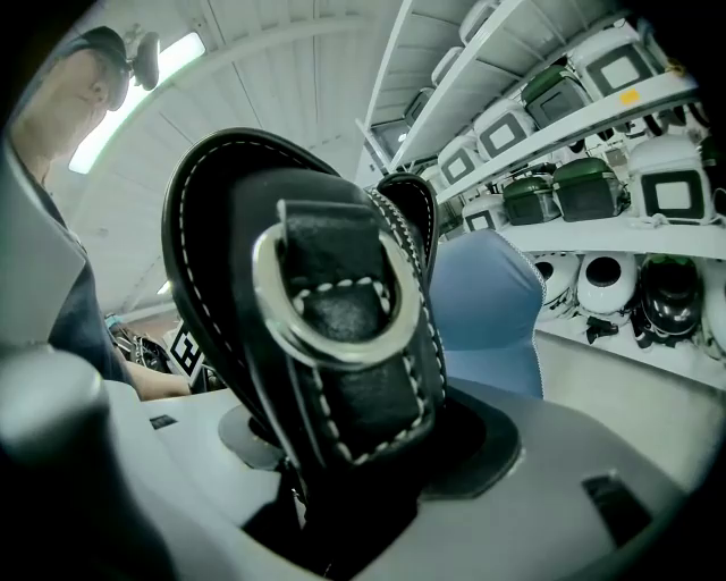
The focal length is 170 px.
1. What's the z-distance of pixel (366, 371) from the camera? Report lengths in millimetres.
roughly 69 mm
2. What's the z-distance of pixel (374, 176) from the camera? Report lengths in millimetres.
roughly 4285 mm
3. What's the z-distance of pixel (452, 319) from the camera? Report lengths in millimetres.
roughly 572 mm
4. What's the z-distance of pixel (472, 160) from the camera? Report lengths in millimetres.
roughly 698 mm
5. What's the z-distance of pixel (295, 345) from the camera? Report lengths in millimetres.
roughly 63 mm
